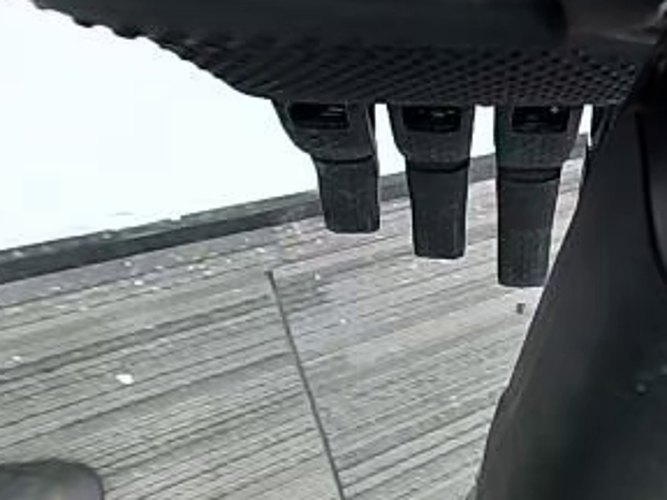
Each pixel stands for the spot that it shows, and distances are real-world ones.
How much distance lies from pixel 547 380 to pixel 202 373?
22.04 inches

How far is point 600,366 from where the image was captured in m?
0.062

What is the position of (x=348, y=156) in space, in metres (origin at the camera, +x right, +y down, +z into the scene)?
(0.003, -0.018, 0.141)

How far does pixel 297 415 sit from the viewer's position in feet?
2.057

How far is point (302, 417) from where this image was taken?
0.628 meters

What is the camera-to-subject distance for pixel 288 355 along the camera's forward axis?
0.630 meters

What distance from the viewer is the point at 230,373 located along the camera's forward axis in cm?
61.5

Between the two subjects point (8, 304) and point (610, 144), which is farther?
point (8, 304)

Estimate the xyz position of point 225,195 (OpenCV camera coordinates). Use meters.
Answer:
(-0.073, -0.039, 0.535)

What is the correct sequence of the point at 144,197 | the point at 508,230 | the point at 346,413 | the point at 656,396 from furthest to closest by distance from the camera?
the point at 346,413 > the point at 144,197 > the point at 508,230 > the point at 656,396

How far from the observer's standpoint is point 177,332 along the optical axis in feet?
1.993

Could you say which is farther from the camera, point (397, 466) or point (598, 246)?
point (397, 466)

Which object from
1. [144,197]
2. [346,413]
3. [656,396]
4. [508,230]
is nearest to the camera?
[656,396]

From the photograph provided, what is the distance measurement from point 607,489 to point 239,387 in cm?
56.7

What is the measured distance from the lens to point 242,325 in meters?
0.621

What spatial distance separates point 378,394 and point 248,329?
0.129 m

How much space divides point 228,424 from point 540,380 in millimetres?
564

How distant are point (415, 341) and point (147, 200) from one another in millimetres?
274

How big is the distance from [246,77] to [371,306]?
1.887 ft

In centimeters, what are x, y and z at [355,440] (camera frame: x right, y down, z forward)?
(2.1, 16.8, 63.8)

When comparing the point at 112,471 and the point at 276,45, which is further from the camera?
the point at 112,471

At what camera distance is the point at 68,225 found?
522 mm

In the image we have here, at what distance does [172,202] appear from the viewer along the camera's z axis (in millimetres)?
523
